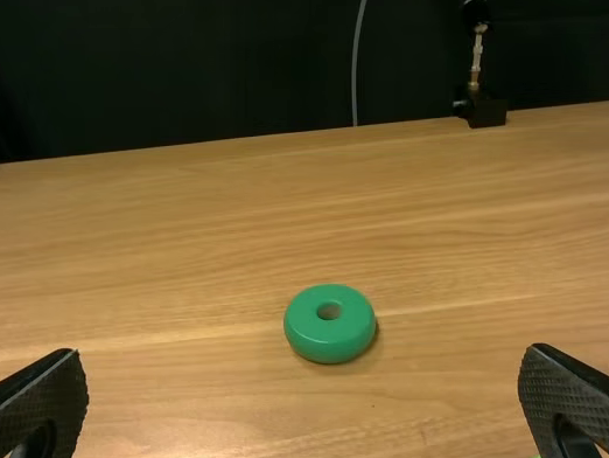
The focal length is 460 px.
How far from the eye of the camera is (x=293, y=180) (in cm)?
48.8

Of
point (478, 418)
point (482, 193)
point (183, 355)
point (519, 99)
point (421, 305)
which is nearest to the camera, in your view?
point (478, 418)

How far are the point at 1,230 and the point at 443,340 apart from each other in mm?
421

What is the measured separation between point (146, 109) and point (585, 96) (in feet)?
2.271

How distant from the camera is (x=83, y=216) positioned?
1.486 ft

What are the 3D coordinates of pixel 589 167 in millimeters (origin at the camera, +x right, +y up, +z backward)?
(290, 63, -465)

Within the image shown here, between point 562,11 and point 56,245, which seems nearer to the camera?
point 56,245

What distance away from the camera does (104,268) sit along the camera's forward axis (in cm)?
37.7

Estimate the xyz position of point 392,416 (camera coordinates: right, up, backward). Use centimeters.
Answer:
(4.7, -10.0, -24.8)

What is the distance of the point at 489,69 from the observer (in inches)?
27.48

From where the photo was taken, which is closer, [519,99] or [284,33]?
[284,33]

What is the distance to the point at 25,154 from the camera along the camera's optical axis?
682mm

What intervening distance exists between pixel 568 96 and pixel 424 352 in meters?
0.639

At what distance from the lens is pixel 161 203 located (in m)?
0.465

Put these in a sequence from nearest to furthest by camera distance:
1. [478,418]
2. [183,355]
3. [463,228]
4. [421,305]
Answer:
1. [478,418]
2. [183,355]
3. [421,305]
4. [463,228]

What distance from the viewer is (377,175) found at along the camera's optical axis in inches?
19.01

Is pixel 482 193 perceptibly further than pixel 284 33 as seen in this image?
No

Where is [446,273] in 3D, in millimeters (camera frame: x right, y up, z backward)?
(105, -33, -343)

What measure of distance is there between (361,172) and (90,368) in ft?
1.053

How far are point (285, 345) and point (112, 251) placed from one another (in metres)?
0.194

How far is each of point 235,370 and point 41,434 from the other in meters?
0.220

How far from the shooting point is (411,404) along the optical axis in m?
0.253

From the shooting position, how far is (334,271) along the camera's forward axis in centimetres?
35.5
